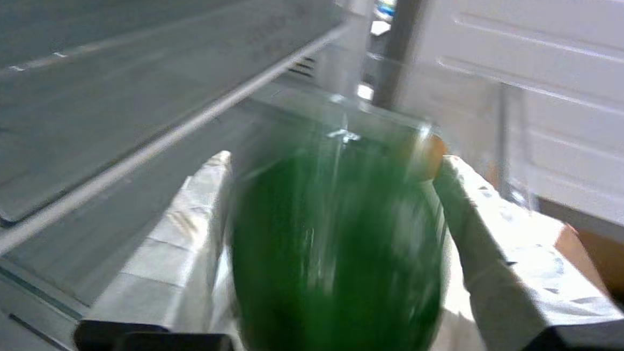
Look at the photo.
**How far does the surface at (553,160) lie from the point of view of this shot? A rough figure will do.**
~44 centimetres

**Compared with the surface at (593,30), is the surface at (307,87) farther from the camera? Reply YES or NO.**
YES

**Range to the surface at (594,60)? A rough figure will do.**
~38 centimetres

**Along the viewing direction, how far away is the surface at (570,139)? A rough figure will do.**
~42 centimetres

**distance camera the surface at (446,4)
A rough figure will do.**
~41 centimetres

